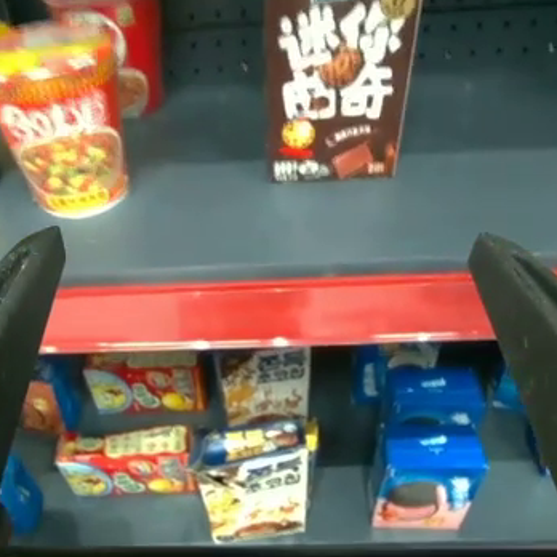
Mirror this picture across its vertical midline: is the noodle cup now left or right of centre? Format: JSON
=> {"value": "right"}
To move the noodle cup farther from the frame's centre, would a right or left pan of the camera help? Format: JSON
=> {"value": "right"}
